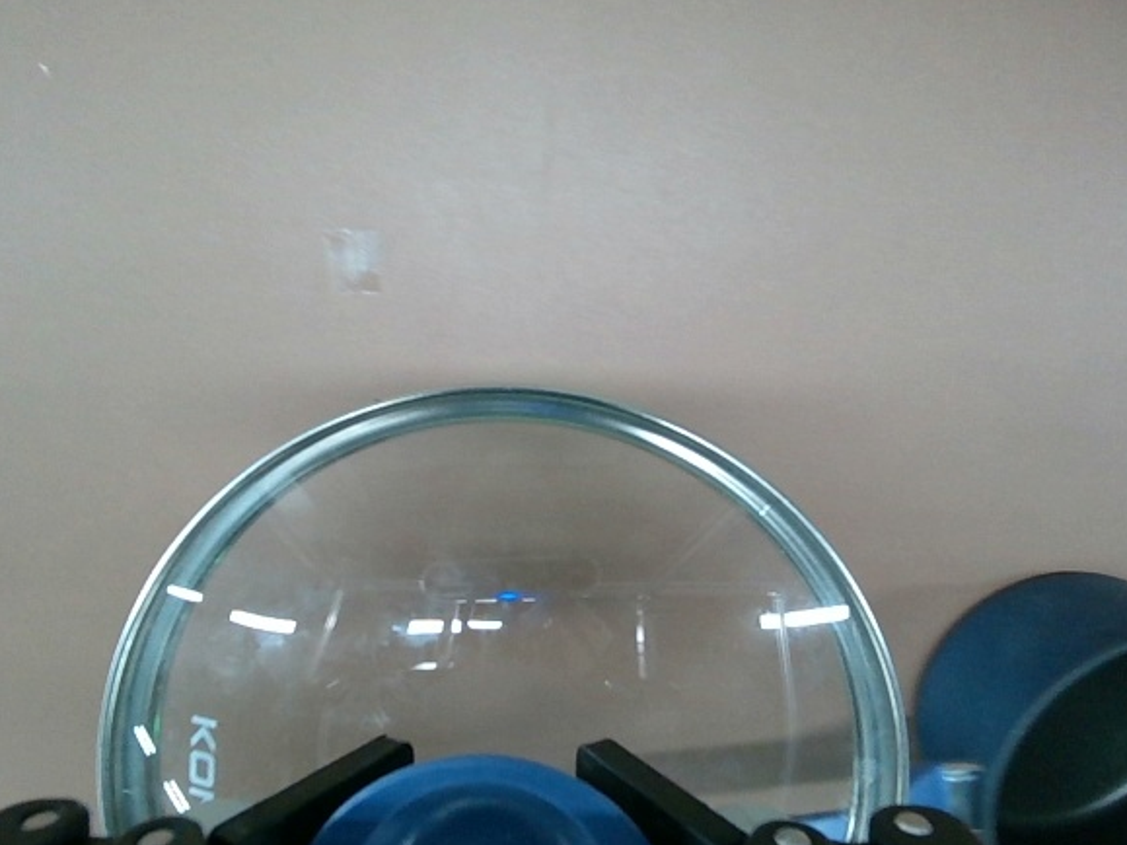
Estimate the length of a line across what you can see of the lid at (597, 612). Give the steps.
Actual size ≈ 16.4 cm
Opposite edges: (134, 607), (870, 615)
Apparent size = √((870 − 134)² + (615 − 607)²) = 736 px
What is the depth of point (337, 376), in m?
0.37
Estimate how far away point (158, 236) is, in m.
0.36
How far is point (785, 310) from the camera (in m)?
0.37
